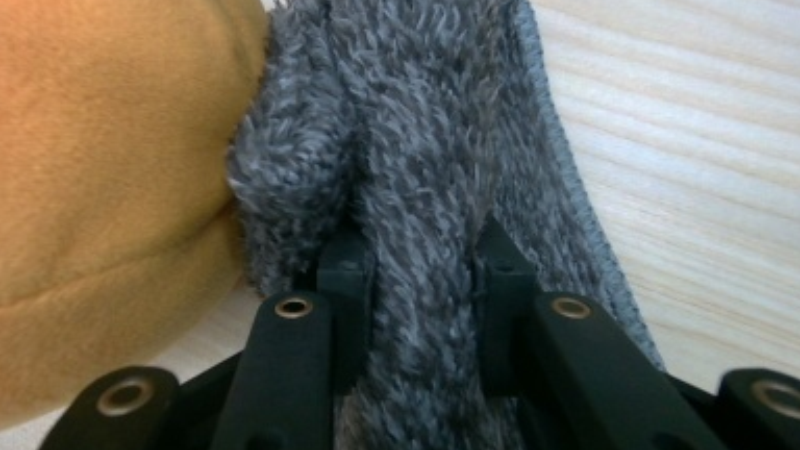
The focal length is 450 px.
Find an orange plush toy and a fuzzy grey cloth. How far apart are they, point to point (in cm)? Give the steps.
Orange plush toy: pixel (96, 53), depth ≈ 7.9 cm
Fuzzy grey cloth: pixel (401, 134), depth ≈ 7.9 cm
Offset in the image plane ≈ 5.5 cm
Depth offset = 7.9 − 7.9 = 0.0 cm
Total distance = √(offset in the image plane² + depth offset²) = √(5.5² + 0.0²) = 5.5 cm
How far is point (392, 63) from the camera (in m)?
0.081
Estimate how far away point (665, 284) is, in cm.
11.9
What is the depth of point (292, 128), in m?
0.078
